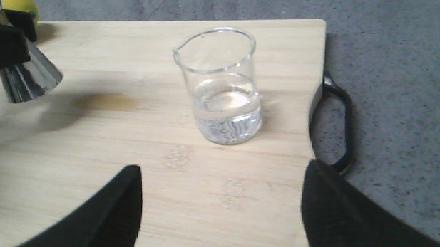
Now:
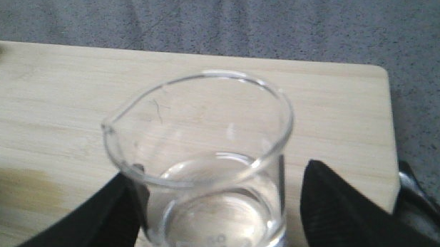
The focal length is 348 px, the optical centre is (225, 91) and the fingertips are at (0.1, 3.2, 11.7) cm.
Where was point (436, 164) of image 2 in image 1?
[350, 73]
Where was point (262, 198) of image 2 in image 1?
[245, 90]
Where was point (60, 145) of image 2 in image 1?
[126, 80]
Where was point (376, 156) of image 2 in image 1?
[311, 68]
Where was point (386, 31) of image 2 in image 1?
out of view
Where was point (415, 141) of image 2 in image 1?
[340, 62]
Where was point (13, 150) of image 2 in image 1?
[97, 85]
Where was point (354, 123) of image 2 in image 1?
[300, 53]
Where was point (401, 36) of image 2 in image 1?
out of view
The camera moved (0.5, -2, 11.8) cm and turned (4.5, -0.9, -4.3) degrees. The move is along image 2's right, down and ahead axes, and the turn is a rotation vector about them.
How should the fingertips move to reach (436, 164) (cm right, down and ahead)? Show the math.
Match in image 1: (350, 73)
Lens distortion: small
Without the rotation = (350, 73) rotated by (-4.5, 0.9, 4.3) degrees = (356, 110)
Disparity in x = 356 - 436 = -80 px
Pixels from centre = 356 - 225 = 131 px
Depth = (focal length * move right - pixels from centre * move ahead) / disparity = (348 * 0.5 - 131 * 11.8) / (-80) = (174 - 1545.8) / (-80) = -1371.8 / (-80) = 17.1 cm
Right of the camera ~ 10.2 cm
Down from the camera ~ 3.5 cm
From the fingertips = (right, down, depth) - fingertips = (10.2, 3.5, 17.1) - (0.1, 3.2, 11.7) = (10.1, 0.3, 5.4) cm
Would the fingertips close on that exact spot? no
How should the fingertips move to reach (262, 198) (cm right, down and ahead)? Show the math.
Match in image 1: (245, 90)
Lens distortion: small
Without the rotation = (245, 90) rotated by (-4.5, 0.9, 4.3) degrees = (250, 119)
Disparity in y = 119 - 198 = -79 px
Pixels from centre = 119 - 91 = 28 px
Depth = (focal length * move down - pixels from centre * move ahead) / disparity = (348 * (-2) - 28 * 11.8) / (-79) = (-696 - 330.4) / (-79) = -1026.4 / (-79) = 13.0 cm
Right of the camera = (x - centre x) * depth / focal length = (262 - 225) * 13.0 / 348 = 1.4 cm
Down from the camera = (y - centre y) * depth / focal length = (198 - 91) * 13.0 / 348 = 4.0 cm
From the fingertips = (right, down, depth) - fingertips = (1.4, 4.0, 13.0) - (0.1, 3.2, 11.7) = (1.3, 0.8, 1.3) cm
Would the fingertips close on that exact spot? maybe
